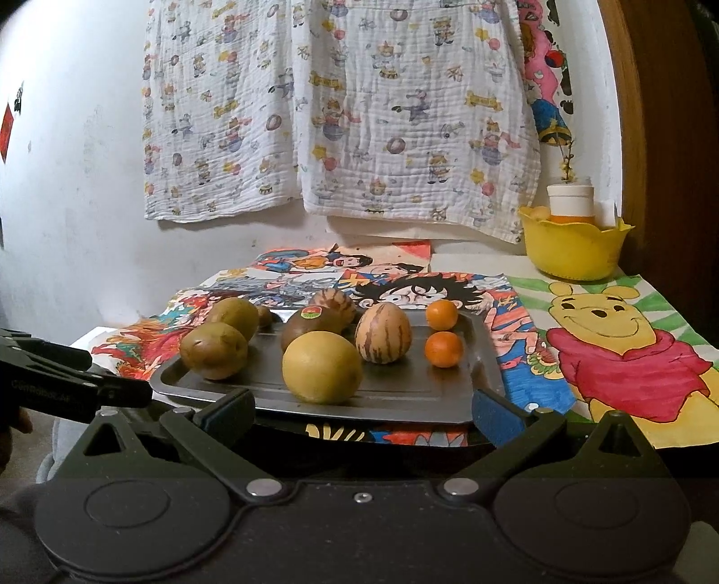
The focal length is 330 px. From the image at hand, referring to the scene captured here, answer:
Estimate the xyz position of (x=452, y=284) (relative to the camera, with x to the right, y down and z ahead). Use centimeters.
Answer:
(13.3, -3.8, 49.4)

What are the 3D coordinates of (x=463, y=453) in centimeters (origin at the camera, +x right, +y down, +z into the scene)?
(6.4, 9.3, 19.8)

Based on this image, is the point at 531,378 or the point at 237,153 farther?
the point at 237,153

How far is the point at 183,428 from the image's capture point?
2.90 inches

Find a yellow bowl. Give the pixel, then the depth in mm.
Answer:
(573, 247), 427 mm

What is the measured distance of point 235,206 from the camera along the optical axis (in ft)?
2.39

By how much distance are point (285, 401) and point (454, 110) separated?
0.57 m

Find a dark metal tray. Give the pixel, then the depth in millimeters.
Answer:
[481, 360], 271 millimeters

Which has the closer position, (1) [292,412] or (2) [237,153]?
(1) [292,412]

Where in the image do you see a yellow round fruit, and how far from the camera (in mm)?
[321,366], 224 mm

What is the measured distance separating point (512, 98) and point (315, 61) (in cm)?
38.4

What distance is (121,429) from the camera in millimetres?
64

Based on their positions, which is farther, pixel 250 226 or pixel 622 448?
pixel 250 226

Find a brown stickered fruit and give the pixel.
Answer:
[303, 323]

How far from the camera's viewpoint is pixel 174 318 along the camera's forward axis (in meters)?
0.44

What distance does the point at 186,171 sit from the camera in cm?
72.6

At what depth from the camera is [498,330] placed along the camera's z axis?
335 millimetres

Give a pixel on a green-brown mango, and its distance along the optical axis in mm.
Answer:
[215,351], 264 mm

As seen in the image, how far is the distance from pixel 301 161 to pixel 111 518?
662mm

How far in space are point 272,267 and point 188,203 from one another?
35.8cm

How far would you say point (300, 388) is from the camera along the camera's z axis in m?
0.23

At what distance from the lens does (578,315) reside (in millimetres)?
367
